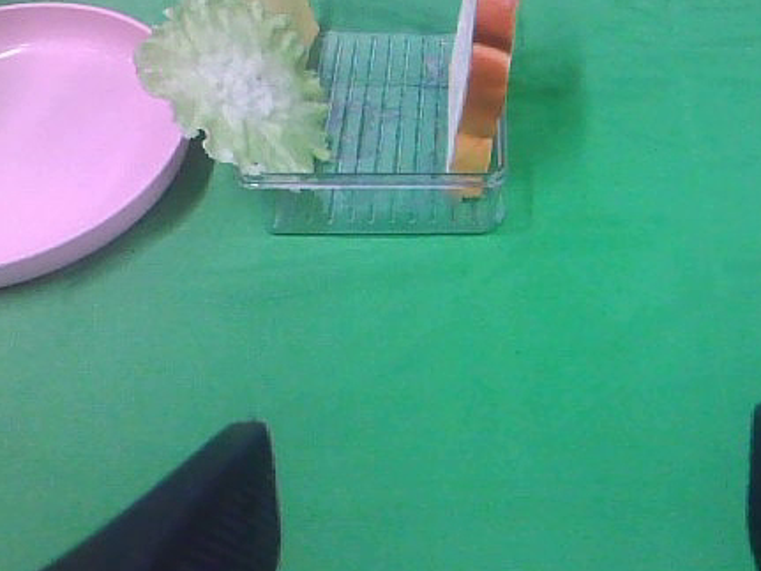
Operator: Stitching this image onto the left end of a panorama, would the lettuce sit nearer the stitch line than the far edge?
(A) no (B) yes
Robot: (A)
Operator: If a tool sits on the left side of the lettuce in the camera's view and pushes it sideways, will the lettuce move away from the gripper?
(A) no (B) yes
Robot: (A)
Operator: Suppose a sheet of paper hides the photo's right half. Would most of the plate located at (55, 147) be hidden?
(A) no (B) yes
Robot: (A)
